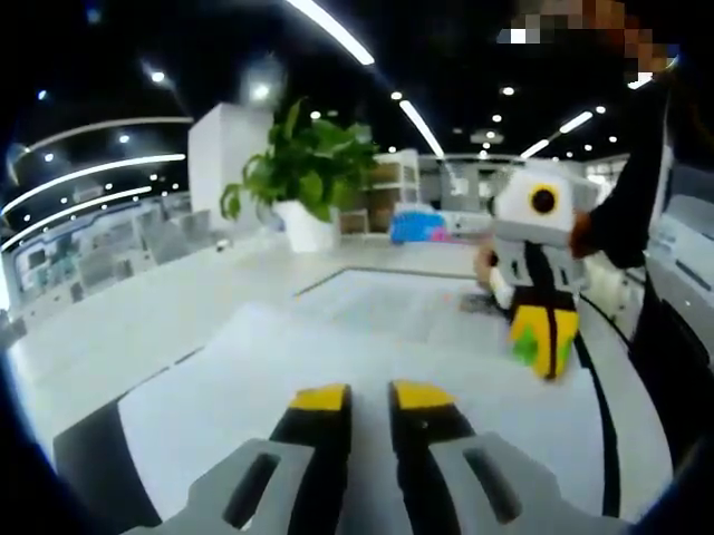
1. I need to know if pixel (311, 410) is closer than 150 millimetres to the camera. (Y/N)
Y
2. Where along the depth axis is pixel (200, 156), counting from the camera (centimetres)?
Around 242.1 centimetres.
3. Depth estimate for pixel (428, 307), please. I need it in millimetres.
Estimated at 248 millimetres.
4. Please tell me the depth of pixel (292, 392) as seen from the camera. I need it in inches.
It's roughly 5.6 inches from the lens.
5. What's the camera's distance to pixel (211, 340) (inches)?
About 8.0 inches from the camera.
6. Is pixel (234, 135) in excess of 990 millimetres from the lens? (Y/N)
Y
